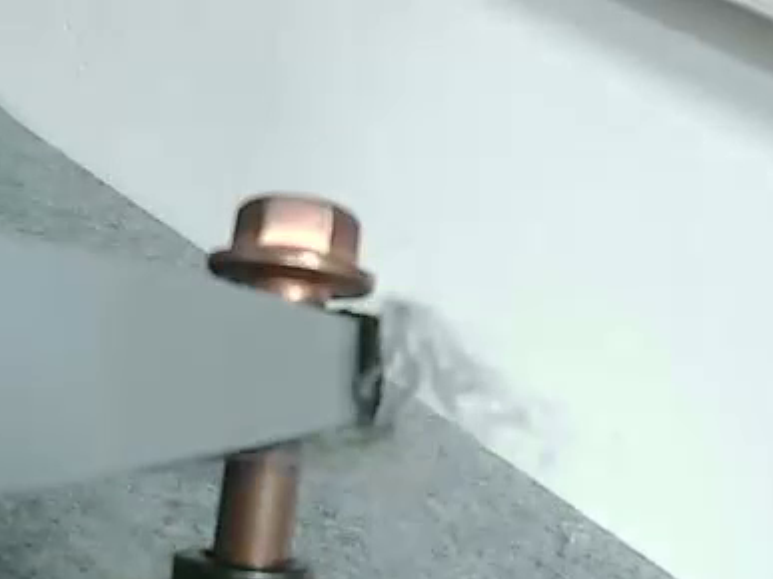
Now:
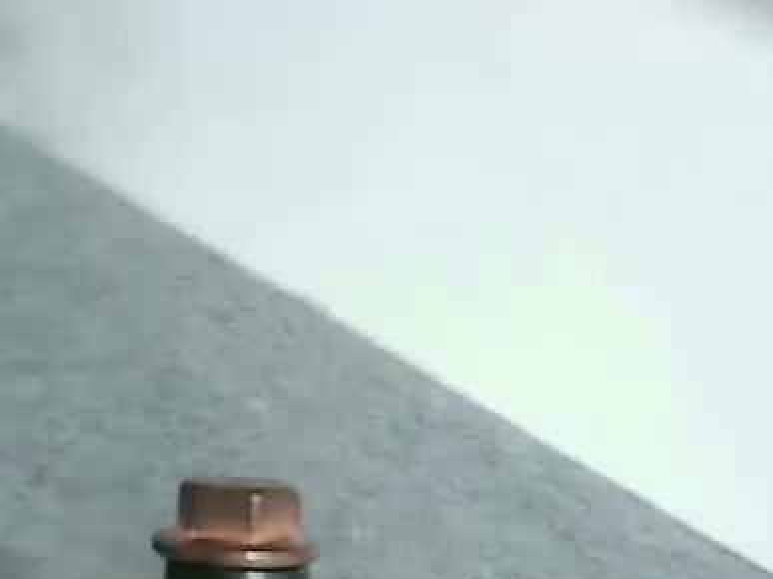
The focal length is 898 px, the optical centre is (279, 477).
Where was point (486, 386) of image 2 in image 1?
[633, 526]
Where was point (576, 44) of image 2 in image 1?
[749, 215]
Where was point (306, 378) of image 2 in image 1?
[455, 503]
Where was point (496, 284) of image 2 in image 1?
[651, 430]
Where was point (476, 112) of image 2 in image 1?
[643, 269]
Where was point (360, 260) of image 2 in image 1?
[516, 394]
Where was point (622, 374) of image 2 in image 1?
out of view
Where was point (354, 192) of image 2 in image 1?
[516, 331]
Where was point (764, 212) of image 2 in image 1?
out of view
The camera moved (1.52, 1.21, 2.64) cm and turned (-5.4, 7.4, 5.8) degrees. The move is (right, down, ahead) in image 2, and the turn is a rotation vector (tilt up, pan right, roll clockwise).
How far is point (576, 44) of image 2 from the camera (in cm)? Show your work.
Same point in image 1: (749, 215)
Lens distortion: small
With the camera's turn undone = (749, 215) rotated by (5.4, -7.4, -5.8) degrees = (591, 98)
Shift in y = 98 - 44 = 54 px
Pixels from centre = 98 - 477 = -379 px
Depth = (focal length * move down - pixels from centre * move ahead) / shift = (898 * 1.21 - (-379) * 2.64) / 54 = (1086.58 - (-1000.56)) / 54 = 2087.14 / 54 = 38.7 cm
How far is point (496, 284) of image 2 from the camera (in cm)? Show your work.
Same point in image 1: (651, 430)
Lens distortion: small
With the camera's turn undone = (651, 430) rotated by (5.4, -7.4, -5.8) degrees = (514, 318)
Shift in y = 318 - 284 = 34 px
Pixels from centre = 318 - 477 = -159 px
Depth = (focal length * move down - pixels from centre * move ahead) / shift = (898 * 1.21 - (-159) * 2.64) / 34 = (1086.58 - (-419.76)) / 34 = 1506.34 / 34 = 44.3 cm
